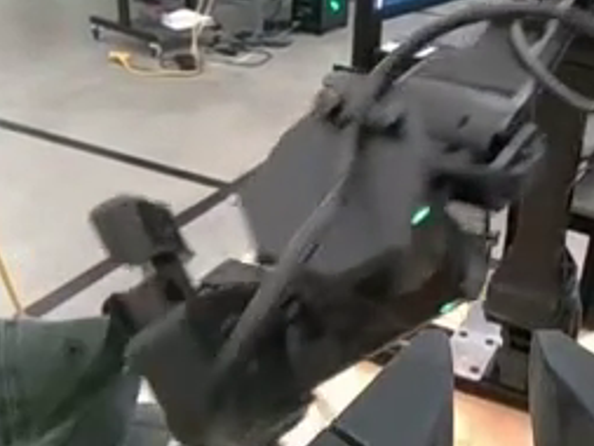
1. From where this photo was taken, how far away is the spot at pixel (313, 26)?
527.0 cm
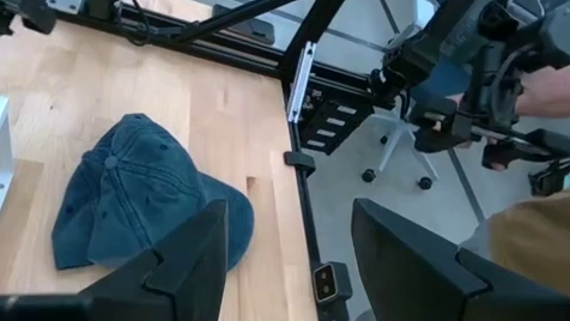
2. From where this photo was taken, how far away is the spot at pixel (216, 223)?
8.8 cm
